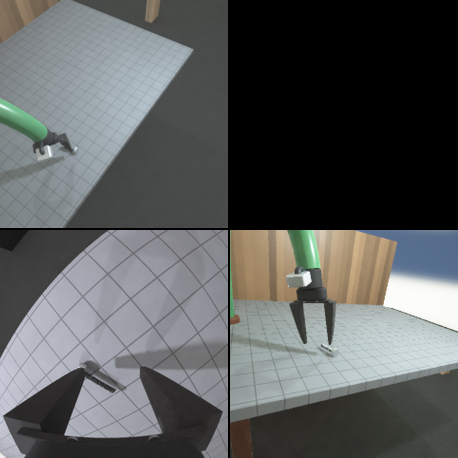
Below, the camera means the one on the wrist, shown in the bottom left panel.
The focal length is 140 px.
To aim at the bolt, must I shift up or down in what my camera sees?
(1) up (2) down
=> (2)
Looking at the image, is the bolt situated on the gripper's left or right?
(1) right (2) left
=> (2)
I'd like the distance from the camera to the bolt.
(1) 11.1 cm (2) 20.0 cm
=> (2)
